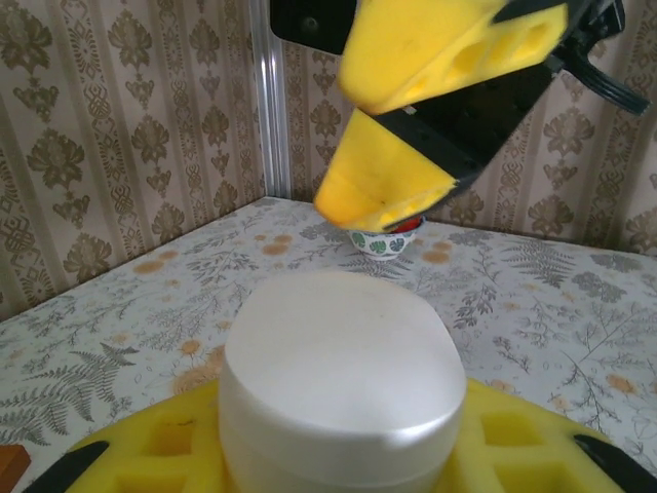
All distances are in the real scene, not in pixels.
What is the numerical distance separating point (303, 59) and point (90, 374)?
64.2cm

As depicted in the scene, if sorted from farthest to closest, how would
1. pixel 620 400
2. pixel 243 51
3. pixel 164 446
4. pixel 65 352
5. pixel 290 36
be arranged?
1. pixel 243 51
2. pixel 65 352
3. pixel 620 400
4. pixel 290 36
5. pixel 164 446

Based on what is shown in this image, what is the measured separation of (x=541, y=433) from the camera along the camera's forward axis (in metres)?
0.061

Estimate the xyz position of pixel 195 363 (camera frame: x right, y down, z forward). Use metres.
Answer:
(-0.131, 0.111, 0.383)

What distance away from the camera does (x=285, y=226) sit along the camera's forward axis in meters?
0.700

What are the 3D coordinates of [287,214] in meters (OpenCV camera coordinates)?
(-0.083, -0.062, 0.755)

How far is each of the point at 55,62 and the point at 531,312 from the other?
0.625 metres

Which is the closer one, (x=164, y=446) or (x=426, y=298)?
(x=164, y=446)

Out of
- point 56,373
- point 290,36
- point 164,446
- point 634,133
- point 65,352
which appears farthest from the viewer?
point 634,133

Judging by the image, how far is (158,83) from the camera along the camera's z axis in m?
0.597

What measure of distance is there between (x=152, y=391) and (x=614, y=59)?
0.687m

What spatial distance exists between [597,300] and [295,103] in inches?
24.55

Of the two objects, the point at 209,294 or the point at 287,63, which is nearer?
the point at 209,294

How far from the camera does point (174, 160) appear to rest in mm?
647

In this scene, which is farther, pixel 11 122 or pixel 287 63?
pixel 287 63

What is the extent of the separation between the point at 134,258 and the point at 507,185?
0.616 metres

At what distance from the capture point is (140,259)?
1.935 ft

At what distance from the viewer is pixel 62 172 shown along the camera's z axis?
497 millimetres

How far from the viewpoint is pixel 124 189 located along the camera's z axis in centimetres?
57.7

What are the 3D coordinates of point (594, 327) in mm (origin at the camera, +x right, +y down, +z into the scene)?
(280, 85, 421)

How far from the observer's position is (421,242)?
625mm

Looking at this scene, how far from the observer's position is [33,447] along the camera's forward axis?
301mm

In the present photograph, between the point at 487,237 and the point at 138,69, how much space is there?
1.901 ft
